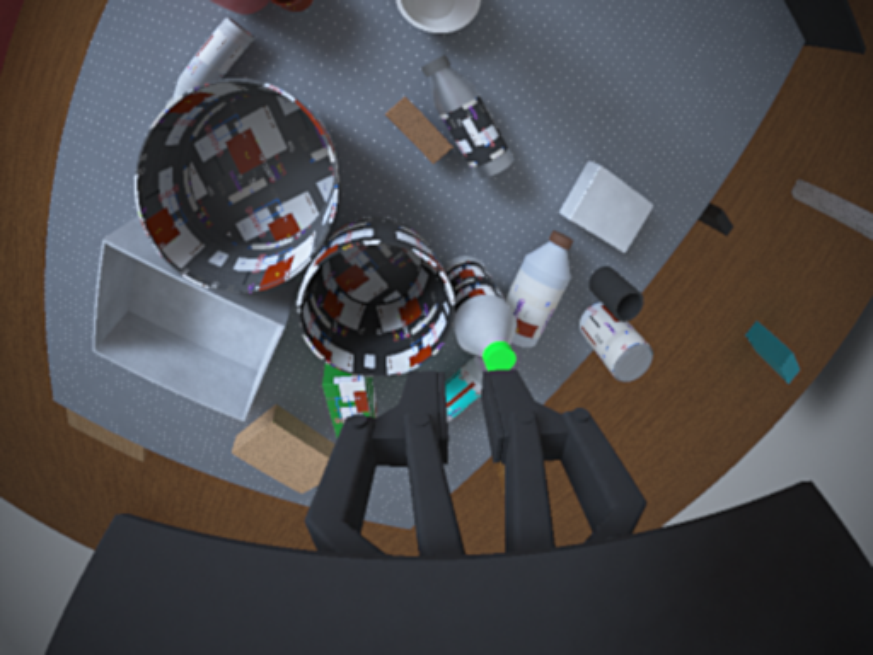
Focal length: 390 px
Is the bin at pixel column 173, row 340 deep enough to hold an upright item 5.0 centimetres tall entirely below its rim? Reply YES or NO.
YES.
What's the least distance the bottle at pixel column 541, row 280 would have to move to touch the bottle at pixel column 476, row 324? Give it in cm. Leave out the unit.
2.4
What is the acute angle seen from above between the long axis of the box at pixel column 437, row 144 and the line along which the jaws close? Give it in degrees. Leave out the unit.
48
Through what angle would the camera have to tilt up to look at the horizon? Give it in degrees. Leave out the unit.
56
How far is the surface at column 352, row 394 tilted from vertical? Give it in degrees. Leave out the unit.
90
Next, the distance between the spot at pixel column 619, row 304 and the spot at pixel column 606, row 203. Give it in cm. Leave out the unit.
15.5
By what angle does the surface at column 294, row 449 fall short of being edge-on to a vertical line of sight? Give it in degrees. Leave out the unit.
89
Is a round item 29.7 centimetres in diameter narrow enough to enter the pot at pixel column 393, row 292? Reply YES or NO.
NO.
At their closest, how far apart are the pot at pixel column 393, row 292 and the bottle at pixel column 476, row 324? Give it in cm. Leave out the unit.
0.9
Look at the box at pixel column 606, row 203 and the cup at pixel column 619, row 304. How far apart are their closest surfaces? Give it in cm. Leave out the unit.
3.4
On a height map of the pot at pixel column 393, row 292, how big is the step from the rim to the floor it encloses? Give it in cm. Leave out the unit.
13.1
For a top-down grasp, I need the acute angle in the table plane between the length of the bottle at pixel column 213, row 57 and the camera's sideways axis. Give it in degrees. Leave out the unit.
43
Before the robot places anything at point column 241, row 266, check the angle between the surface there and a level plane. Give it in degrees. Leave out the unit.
84
